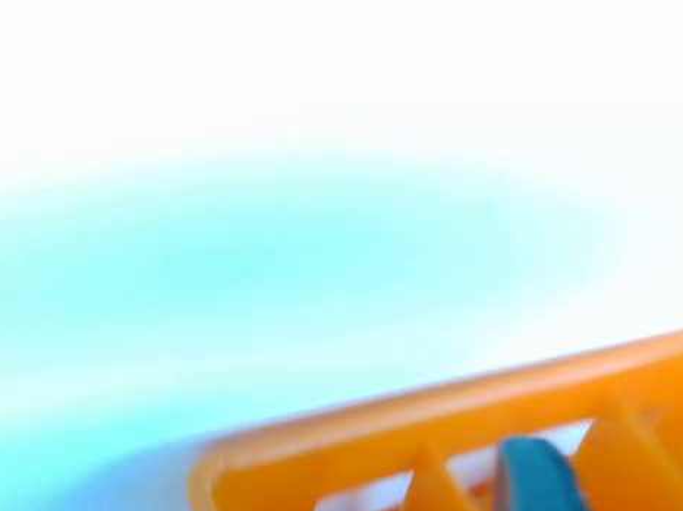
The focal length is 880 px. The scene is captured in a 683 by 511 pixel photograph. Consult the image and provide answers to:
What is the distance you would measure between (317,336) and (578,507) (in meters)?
0.182

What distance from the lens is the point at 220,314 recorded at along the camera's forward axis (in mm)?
248

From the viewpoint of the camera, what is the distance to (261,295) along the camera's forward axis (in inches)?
9.83

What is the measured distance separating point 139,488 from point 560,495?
0.705 ft

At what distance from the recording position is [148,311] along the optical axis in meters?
0.237

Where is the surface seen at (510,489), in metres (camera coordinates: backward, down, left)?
(-0.096, 0.025, -0.018)

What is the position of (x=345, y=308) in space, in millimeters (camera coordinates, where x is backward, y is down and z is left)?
(-267, 16, -1)

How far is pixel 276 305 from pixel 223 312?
0.016 metres

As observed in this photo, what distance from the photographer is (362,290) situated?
0.266 metres

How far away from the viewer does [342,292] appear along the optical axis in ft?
0.863

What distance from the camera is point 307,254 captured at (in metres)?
0.247

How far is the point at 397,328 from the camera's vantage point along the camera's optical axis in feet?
0.928

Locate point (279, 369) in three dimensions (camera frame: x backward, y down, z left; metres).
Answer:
(-0.272, 0.035, 0.019)

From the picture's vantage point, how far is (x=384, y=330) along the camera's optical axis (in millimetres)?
281

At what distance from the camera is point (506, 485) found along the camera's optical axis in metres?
0.099
